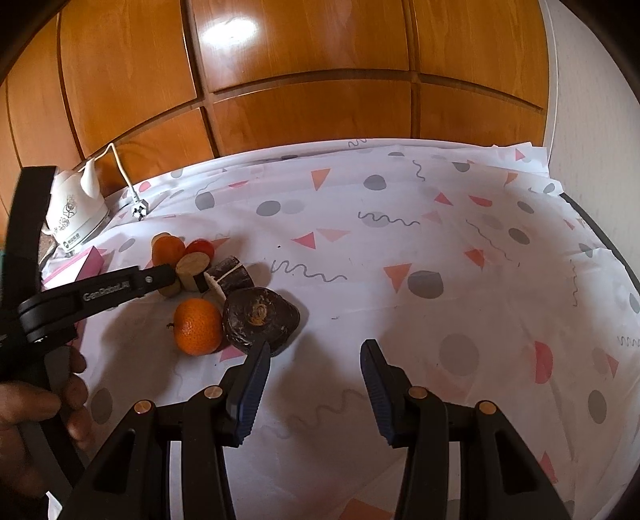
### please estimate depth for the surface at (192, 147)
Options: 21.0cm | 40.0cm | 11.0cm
40.0cm

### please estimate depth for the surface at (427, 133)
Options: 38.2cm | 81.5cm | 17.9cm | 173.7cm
38.2cm

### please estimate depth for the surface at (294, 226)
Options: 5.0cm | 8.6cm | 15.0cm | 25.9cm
25.9cm

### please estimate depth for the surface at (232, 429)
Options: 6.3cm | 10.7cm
6.3cm

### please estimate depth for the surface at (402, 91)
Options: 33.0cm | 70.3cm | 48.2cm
33.0cm

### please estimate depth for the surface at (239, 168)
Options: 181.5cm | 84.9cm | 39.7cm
39.7cm

